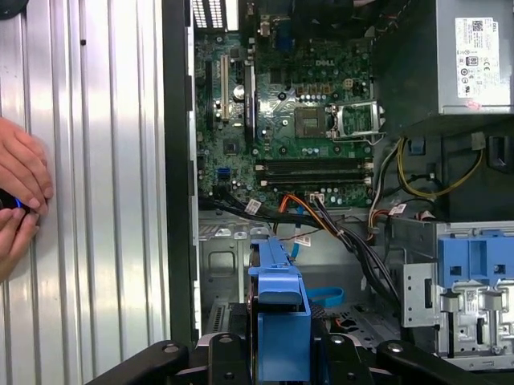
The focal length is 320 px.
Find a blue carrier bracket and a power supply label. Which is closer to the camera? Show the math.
Blue carrier bracket: at (283, 330), depth ≈ 12.0 cm
Power supply label: at (477, 36), depth ≈ 30.6 cm
Compare the depths: 12.0 < 30.6
Closer: blue carrier bracket
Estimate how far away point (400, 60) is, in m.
0.378
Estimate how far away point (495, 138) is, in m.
0.313
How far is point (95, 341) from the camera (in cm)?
45.3
